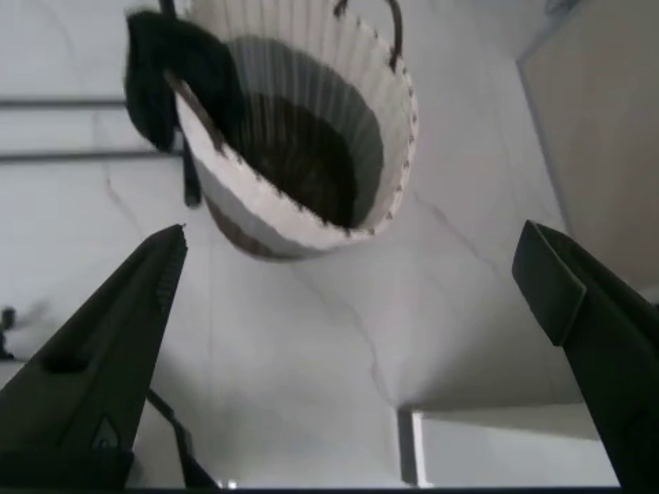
point 30,319 camera depth: 0.89m
point 207,236 distance to camera: 1.03m
point 356,102 to point 30,319 dist: 0.79m
